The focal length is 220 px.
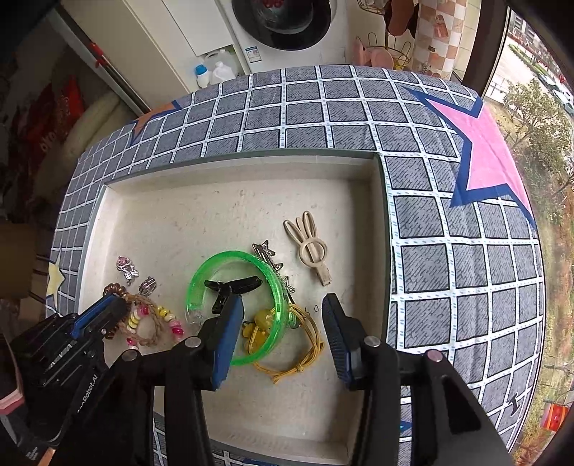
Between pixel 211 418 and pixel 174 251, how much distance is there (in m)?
0.150

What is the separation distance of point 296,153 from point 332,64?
4.208 ft

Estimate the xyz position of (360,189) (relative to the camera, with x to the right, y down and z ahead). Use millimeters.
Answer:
(61, -42, 158)

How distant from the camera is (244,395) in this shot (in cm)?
13.5

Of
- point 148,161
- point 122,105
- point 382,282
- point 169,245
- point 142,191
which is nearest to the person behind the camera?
point 382,282

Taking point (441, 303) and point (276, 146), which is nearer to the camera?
point (441, 303)

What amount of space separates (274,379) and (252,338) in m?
0.034

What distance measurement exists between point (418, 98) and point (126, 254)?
36.9cm

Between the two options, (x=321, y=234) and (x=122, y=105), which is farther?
(x=122, y=105)

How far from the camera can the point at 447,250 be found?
0.131 m

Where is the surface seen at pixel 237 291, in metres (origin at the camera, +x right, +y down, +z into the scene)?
(-0.031, 0.033, 0.151)

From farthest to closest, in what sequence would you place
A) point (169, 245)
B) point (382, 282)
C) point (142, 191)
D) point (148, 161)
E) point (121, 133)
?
point (121, 133)
point (148, 161)
point (142, 191)
point (169, 245)
point (382, 282)

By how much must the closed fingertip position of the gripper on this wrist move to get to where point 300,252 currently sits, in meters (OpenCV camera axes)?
(0.012, -0.031, 0.020)

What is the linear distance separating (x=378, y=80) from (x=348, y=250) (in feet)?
0.692

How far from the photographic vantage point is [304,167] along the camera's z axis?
0.515ft

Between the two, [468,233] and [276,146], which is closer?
[468,233]

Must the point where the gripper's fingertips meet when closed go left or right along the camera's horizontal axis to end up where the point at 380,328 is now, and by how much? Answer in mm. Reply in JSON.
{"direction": "right", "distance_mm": 54}

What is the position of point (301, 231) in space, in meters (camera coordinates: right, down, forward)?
(0.015, -0.010, 0.158)

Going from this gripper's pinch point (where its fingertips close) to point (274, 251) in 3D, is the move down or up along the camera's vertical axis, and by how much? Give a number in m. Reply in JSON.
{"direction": "up", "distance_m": 0.031}

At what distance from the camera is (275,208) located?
0.555 feet

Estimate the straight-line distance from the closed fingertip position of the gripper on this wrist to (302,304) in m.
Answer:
0.020

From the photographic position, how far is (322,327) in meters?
0.138

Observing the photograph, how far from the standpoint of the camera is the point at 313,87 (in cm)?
20.3

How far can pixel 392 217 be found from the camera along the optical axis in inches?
5.89

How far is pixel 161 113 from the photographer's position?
10.03 inches

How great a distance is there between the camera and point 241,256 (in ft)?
0.467

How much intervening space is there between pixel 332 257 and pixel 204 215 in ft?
0.369
